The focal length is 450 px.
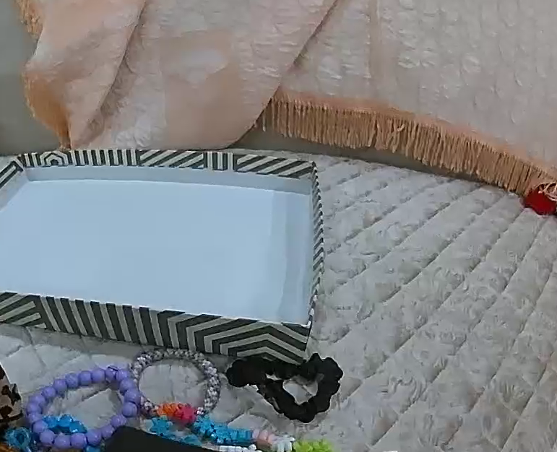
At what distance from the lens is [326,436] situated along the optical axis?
23.8 centimetres

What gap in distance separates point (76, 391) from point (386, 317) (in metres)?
0.23

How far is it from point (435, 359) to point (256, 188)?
0.25 meters

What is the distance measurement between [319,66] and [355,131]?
0.283 feet

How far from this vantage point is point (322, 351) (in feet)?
0.96

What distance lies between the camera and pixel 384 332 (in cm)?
31.3

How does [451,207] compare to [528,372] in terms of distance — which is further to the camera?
[451,207]

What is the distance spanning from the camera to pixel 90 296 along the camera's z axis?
0.31 metres

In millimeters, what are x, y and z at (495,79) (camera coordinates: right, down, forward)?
(273, -191, 487)

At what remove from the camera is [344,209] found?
0.44 m

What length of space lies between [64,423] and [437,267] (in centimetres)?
32.3

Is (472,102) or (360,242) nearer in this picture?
(360,242)

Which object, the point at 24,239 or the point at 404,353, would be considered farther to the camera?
the point at 24,239

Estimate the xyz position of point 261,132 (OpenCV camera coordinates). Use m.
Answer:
(-0.017, -0.112, 0.530)

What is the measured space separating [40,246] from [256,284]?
0.651 ft

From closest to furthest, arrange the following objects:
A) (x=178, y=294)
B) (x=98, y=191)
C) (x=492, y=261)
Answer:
(x=178, y=294) < (x=492, y=261) < (x=98, y=191)

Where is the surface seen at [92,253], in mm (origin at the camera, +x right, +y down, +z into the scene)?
(-157, 20, 357)

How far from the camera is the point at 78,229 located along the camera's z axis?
38.4 centimetres

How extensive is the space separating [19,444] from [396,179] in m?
0.47

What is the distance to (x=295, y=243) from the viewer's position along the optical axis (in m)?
0.39

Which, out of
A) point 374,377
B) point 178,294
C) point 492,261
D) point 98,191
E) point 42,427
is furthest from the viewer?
point 98,191

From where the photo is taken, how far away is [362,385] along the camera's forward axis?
272 mm

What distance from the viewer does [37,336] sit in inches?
10.92
